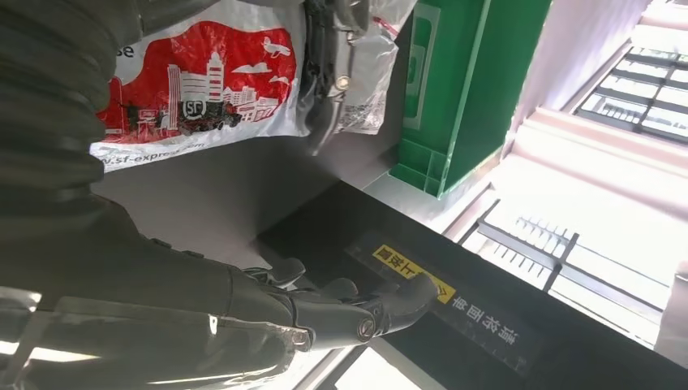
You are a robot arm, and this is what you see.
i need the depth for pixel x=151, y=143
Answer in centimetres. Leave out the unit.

18.2

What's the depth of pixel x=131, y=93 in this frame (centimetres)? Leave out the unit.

16.2

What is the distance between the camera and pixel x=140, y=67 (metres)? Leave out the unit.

0.160

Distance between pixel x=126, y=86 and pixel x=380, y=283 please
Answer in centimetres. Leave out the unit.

25.5

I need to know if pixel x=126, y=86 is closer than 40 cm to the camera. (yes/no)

yes

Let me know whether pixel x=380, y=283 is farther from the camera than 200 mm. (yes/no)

yes

